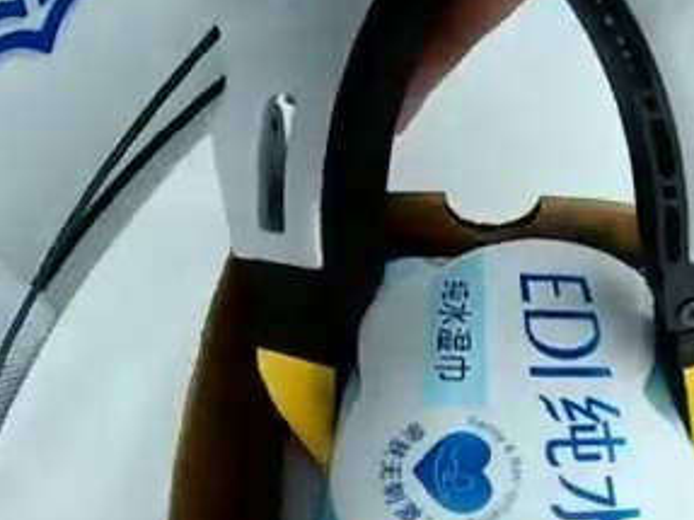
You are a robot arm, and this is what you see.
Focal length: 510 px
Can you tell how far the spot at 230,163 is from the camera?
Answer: 10.2 centimeters
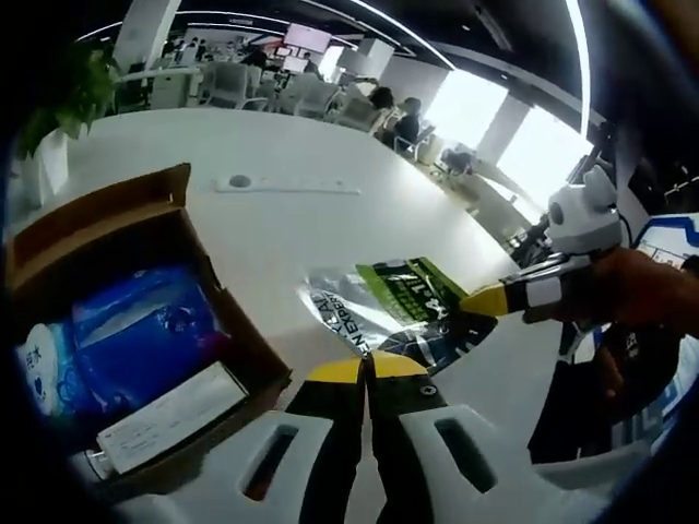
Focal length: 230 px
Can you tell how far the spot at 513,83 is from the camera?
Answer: 299.8 centimeters
